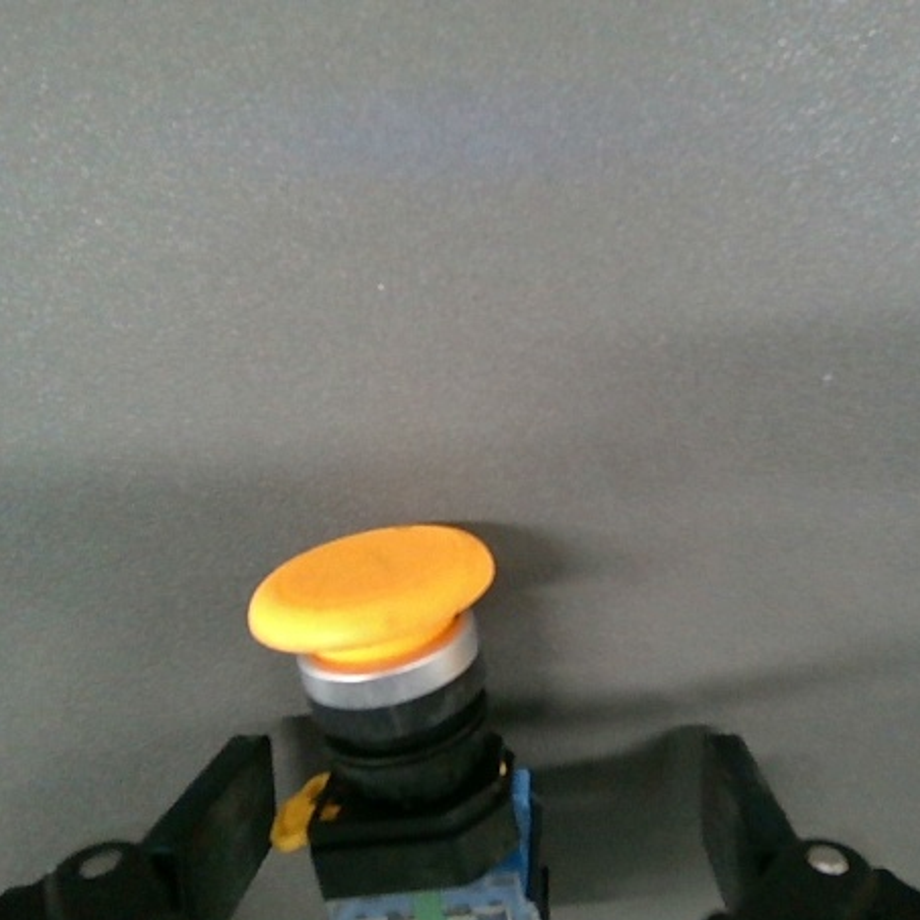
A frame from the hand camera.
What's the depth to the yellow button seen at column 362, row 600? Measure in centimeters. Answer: 12.3 centimeters
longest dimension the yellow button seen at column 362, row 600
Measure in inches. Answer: 1.6 inches
